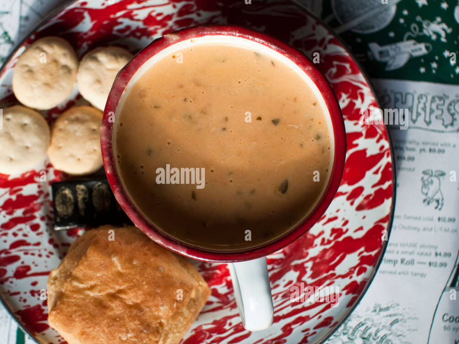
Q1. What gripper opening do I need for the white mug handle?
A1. ~1.4 centimeters.

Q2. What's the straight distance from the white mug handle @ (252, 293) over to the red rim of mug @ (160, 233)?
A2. ~4.3 centimeters.

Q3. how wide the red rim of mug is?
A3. ~9.7 centimeters.

